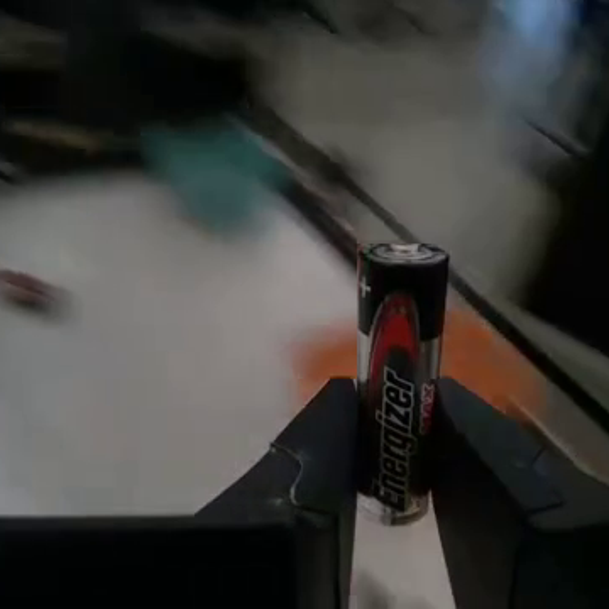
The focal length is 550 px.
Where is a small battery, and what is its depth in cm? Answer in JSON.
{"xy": [403, 269], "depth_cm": 8.4}
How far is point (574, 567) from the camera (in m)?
0.049
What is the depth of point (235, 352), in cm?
43.3
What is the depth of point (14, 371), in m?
0.388
